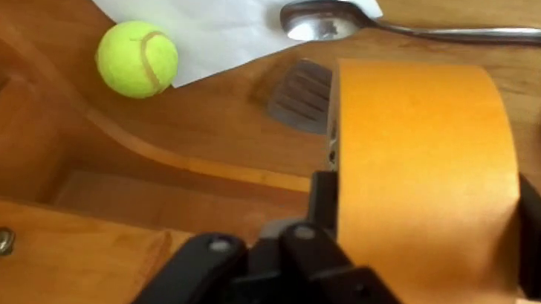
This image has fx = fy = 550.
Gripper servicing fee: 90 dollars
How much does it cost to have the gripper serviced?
Servicing the gripper costs 90 dollars.
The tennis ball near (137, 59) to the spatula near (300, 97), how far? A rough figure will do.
131 mm
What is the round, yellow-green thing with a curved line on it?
A tennis ball
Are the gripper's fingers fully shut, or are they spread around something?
Spread around something
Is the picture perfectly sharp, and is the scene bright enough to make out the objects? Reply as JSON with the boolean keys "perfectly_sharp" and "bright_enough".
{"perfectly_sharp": false, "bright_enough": true}
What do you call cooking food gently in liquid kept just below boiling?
Simmering
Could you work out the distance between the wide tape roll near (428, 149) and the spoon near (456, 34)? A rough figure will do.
264 mm
